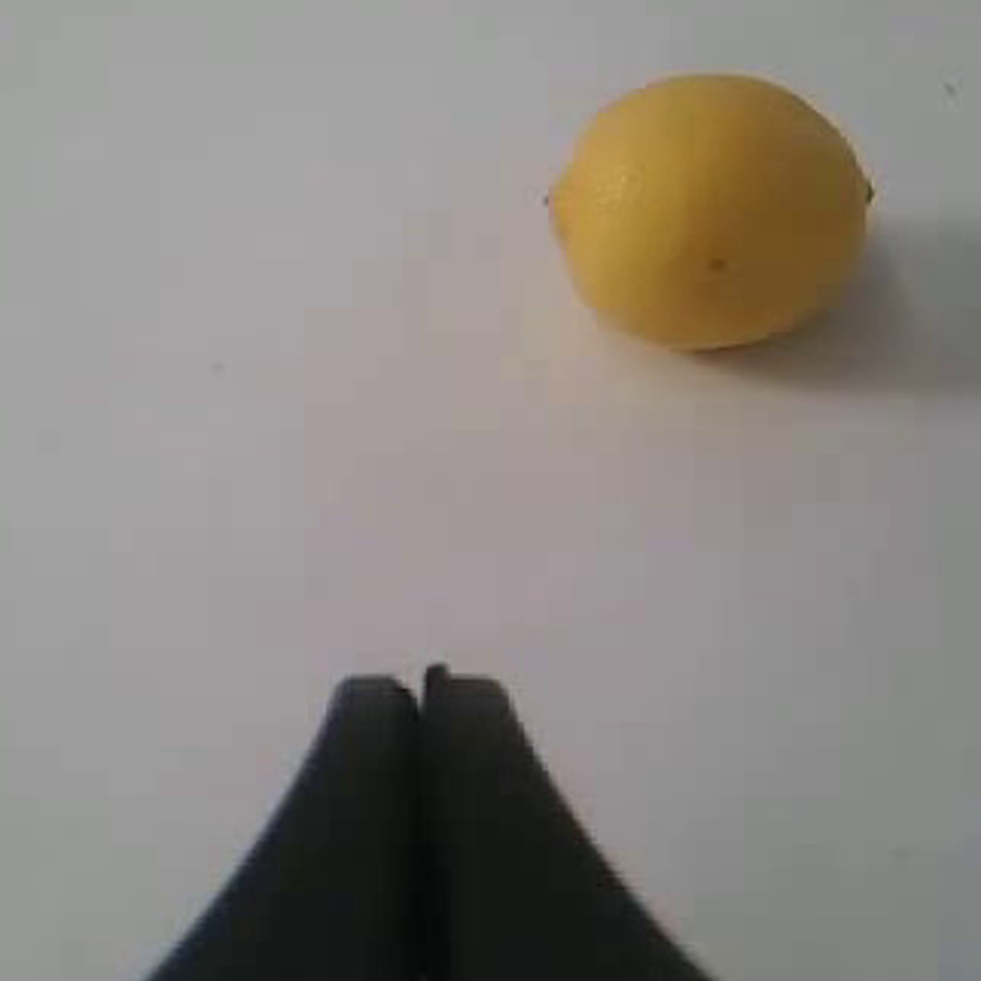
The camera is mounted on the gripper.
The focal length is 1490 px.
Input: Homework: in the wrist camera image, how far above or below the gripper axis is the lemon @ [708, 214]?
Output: 0.3 cm up.
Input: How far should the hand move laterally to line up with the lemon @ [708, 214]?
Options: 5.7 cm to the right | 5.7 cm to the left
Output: 5.7 cm to the right
